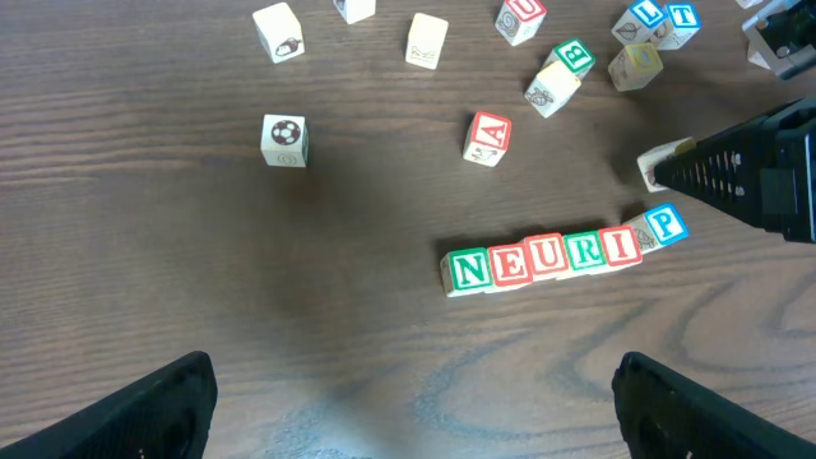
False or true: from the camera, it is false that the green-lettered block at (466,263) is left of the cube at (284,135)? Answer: True.
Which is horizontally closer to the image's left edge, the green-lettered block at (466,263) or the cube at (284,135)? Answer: The cube.
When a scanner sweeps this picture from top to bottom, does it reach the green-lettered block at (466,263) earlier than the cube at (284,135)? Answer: No.
